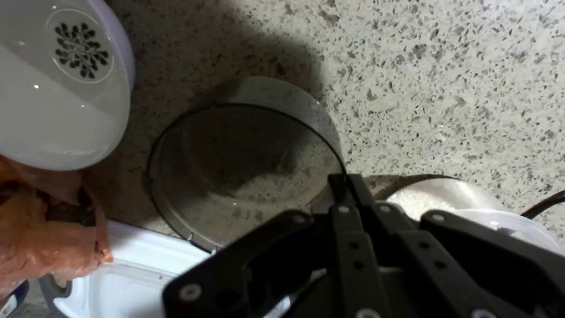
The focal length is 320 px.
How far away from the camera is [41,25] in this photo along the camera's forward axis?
24.6cm

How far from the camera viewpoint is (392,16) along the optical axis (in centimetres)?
21.7

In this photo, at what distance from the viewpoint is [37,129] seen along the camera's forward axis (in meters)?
0.249

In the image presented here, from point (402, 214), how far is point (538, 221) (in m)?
0.225

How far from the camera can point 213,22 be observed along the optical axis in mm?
233

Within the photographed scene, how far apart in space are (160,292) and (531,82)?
0.406m

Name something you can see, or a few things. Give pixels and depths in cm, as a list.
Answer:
- white bowl [48,114]: 25.9 cm

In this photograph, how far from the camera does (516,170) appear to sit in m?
0.256

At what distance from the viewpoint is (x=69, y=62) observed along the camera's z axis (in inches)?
10.11

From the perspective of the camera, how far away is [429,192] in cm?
26.3

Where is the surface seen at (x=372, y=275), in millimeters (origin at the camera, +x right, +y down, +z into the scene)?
(23, 30, 84)

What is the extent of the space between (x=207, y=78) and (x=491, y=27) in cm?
20.2

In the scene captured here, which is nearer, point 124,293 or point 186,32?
point 186,32

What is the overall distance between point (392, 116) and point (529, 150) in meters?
0.107

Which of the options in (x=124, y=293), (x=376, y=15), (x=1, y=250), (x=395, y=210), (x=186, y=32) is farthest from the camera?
(x=124, y=293)

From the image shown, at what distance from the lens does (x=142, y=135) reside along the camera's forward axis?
285mm

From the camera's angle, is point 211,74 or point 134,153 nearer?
point 211,74

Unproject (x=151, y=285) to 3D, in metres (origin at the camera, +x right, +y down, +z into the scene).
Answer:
(-0.153, 0.144, 0.371)
